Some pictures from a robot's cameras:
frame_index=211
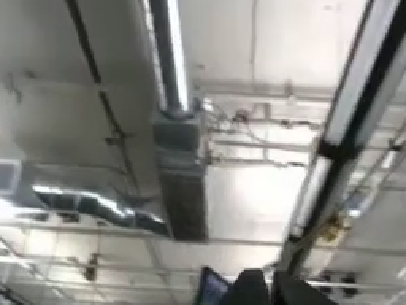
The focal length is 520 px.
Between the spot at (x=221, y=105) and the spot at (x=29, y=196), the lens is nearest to the spot at (x=221, y=105).
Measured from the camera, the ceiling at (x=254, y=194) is 13 ft away.
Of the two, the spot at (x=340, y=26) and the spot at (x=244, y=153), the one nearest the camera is the spot at (x=340, y=26).
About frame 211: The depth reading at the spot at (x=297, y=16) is 9 ft.
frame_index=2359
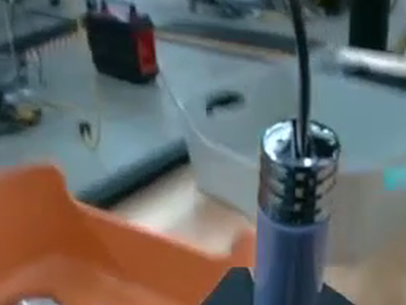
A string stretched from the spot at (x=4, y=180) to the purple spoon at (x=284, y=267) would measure 1 ft.
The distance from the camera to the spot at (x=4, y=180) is 1 ft.
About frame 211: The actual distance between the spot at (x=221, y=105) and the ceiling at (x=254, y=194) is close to 3 ft.
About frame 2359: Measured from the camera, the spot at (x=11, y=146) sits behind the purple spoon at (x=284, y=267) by 8 ft.
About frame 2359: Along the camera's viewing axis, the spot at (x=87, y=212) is 1 ft out.
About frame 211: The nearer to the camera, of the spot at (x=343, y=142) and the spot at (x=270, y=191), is the spot at (x=343, y=142).
